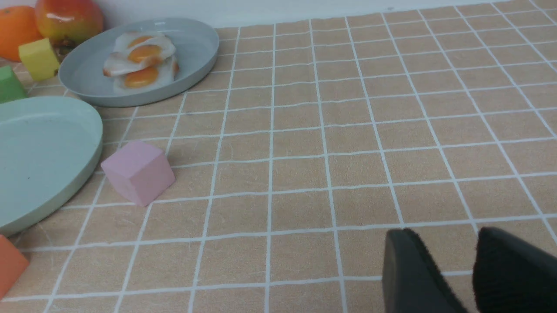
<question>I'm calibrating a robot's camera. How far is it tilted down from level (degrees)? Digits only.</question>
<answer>42</answer>
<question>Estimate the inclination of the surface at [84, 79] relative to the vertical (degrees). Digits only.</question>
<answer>78</answer>
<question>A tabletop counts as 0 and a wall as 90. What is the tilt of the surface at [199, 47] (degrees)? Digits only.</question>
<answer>10</answer>
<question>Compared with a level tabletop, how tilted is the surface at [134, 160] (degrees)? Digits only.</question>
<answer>1</answer>
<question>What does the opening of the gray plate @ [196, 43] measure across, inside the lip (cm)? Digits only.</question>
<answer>17.7</answer>
